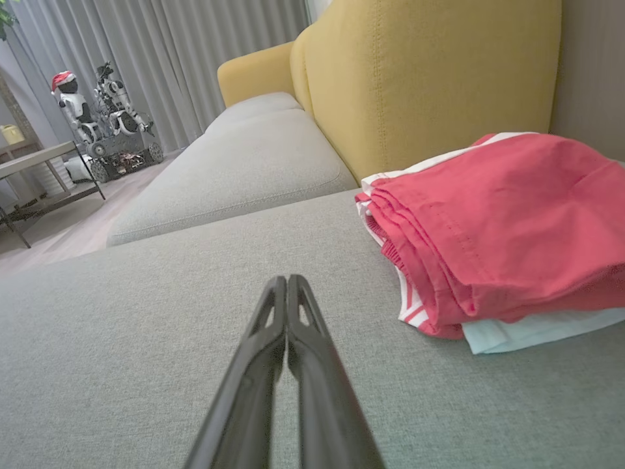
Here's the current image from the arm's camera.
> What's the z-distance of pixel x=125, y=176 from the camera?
Around 303.1 cm
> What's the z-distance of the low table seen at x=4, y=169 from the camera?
Around 165.2 cm
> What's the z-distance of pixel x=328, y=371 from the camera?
Around 6.8 cm
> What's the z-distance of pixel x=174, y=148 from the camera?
Around 368.6 cm
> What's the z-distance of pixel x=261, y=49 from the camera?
Around 339.6 cm
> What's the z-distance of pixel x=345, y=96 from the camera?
Around 68.0 cm
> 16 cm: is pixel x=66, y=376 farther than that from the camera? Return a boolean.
True
